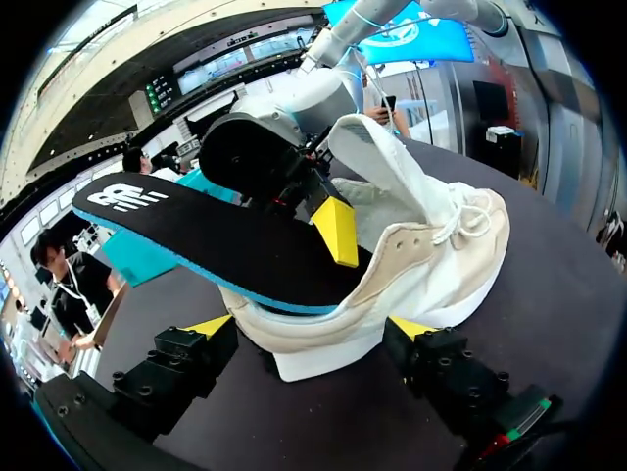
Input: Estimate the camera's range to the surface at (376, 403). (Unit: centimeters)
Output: About 11.7 centimeters.
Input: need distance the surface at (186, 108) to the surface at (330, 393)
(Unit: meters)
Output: About 7.910 meters.
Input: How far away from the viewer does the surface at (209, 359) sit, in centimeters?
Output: About 6.7 centimeters.
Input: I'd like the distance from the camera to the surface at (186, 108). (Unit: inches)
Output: About 197.1 inches.
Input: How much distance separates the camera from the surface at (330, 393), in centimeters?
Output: About 13.6 centimeters.
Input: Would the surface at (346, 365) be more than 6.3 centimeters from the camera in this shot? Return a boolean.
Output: True
